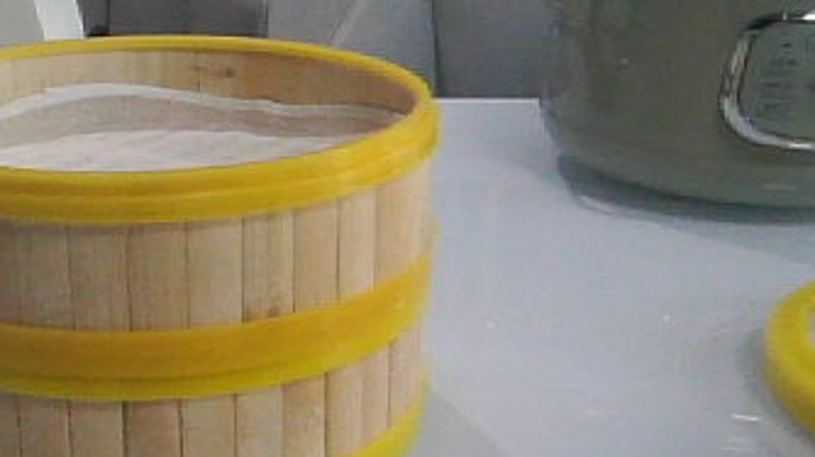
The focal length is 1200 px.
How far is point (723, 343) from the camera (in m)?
0.545
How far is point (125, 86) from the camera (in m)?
0.556
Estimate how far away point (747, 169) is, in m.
0.659
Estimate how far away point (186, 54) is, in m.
0.553
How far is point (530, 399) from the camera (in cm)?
50.0
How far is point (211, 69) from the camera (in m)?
0.553
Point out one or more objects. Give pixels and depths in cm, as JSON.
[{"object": "green electric cooking pot", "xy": [738, 86], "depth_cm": 64.2}]
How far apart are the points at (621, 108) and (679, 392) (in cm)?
24.1
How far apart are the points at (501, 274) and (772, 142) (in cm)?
16.8
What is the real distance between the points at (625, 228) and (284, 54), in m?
0.261
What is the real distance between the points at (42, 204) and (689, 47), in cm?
44.4
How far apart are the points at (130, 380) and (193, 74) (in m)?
0.222
